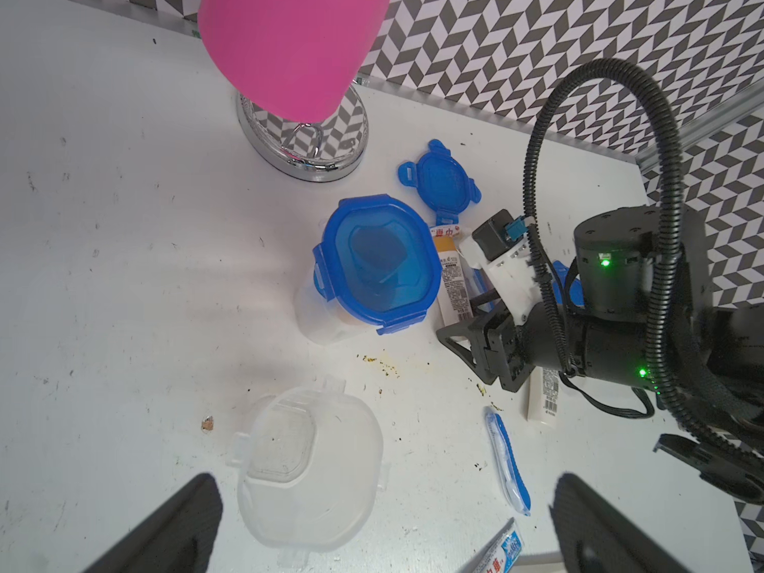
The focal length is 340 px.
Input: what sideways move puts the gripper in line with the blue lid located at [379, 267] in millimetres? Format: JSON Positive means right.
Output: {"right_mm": 6}
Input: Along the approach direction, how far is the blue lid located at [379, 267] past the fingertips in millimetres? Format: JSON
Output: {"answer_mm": 152}
